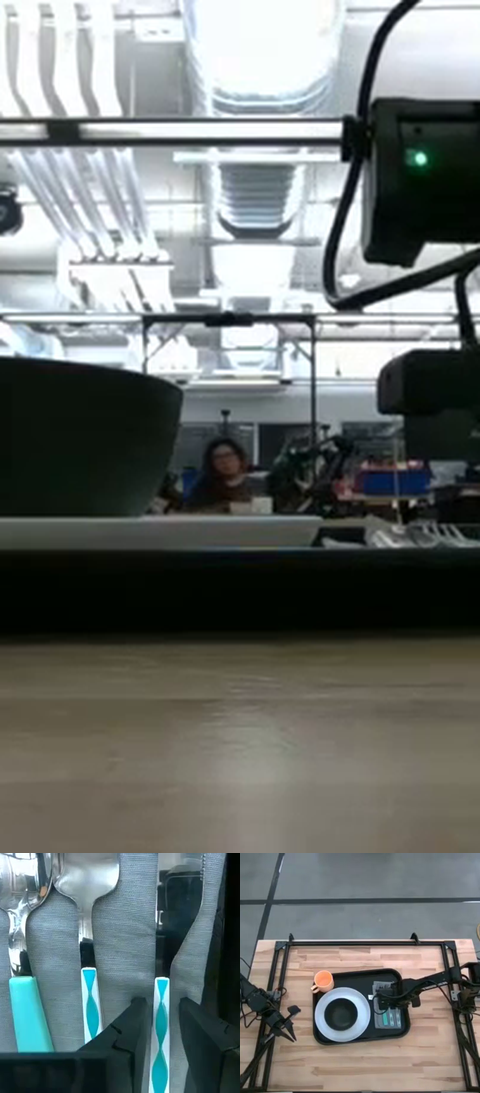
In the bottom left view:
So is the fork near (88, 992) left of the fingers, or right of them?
left
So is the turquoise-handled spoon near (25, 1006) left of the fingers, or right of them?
left
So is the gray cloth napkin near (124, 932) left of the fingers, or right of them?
left
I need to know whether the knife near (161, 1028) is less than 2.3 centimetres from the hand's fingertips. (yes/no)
yes
